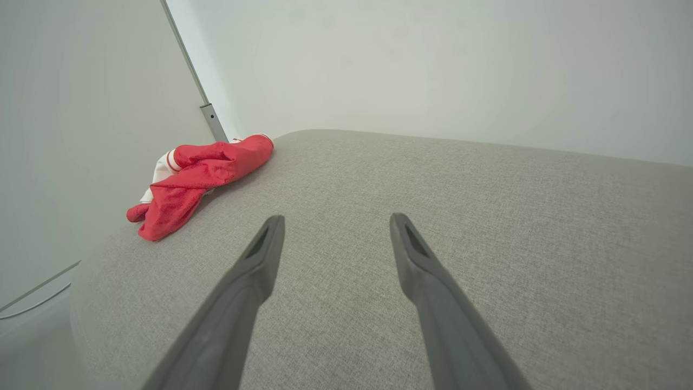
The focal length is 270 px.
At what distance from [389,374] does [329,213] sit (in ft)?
0.537

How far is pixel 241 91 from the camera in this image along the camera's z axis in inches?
37.67

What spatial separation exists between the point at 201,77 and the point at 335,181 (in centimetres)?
97.3

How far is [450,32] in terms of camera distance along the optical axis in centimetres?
47.8

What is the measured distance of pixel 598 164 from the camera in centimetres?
27.3

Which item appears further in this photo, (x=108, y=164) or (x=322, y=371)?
(x=108, y=164)

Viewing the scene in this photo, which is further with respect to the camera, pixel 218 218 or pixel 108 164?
pixel 108 164

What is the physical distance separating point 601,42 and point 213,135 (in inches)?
44.55

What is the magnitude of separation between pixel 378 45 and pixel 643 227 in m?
0.562

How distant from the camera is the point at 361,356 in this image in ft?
0.535

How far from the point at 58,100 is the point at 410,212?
3.346ft

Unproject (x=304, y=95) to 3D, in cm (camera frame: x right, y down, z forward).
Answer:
(-12.6, -35.2, 77.8)

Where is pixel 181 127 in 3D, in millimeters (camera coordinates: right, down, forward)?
(-605, -322, 953)

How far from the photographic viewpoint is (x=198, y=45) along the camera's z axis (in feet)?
3.050

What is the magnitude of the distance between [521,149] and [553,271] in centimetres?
23.1

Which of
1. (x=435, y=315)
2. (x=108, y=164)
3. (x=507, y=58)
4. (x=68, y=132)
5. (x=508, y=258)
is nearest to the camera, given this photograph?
(x=435, y=315)

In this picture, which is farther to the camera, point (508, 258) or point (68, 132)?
point (68, 132)

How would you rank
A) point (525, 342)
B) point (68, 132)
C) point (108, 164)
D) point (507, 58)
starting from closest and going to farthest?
1. point (525, 342)
2. point (507, 58)
3. point (68, 132)
4. point (108, 164)

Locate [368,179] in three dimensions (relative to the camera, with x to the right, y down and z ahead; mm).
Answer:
(26, -43, 320)

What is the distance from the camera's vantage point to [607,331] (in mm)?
139

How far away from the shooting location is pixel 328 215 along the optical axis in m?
0.276

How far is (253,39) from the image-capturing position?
0.785 m

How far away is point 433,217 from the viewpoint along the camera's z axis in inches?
9.55
